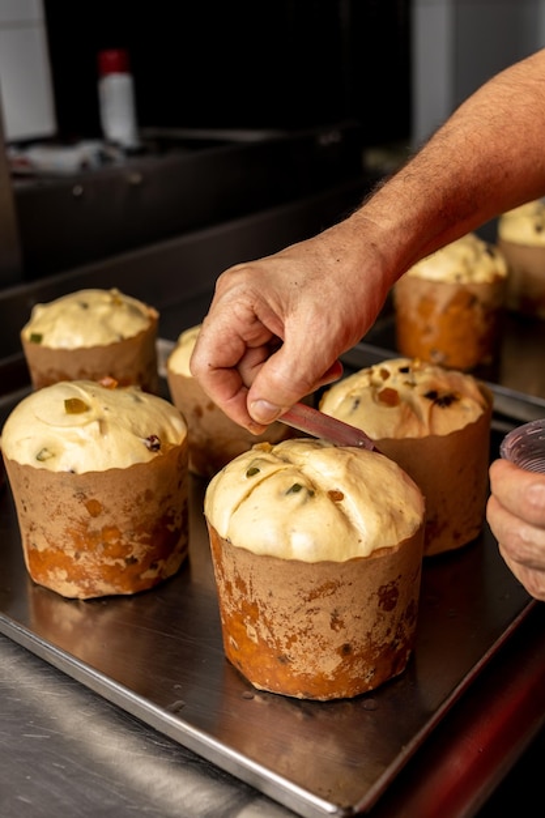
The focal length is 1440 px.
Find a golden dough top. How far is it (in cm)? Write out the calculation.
Position in the image: (314, 501)
Edge pixels: (207, 498), (421, 506)
Size in pixels = sqrt((421 - 207)^2 + (506 - 498)^2) = 214 px
True size ≈ 13.4 cm
Depth = focal length * true size / size in pixels = 1440 * 13.4 / 214 = 90.2 cm
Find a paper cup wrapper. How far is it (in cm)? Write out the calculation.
Position in the image: (318, 618)
Edge pixels: (221, 616), (414, 621)
Size in pixels = sqrt((414 - 221)^2 + (621 - 616)^2) = 193 px
True size ≈ 12.1 cm
Depth = focal length * true size / size in pixels = 1440 * 12.1 / 193 = 90.3 cm
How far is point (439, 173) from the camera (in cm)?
100.4
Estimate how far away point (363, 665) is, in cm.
90.5
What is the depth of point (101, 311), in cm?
124.1
